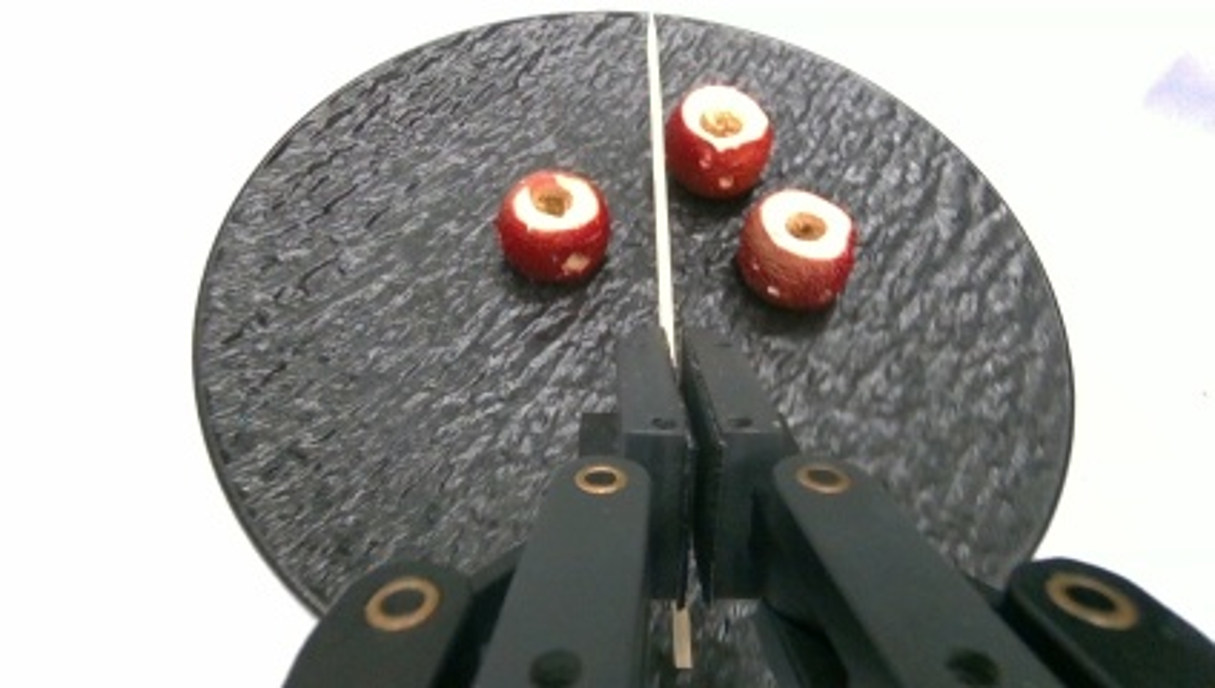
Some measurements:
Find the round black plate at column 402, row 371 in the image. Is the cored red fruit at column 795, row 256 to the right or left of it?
right
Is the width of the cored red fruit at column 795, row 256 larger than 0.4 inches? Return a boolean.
true
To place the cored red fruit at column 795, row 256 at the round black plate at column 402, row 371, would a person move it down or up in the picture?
down
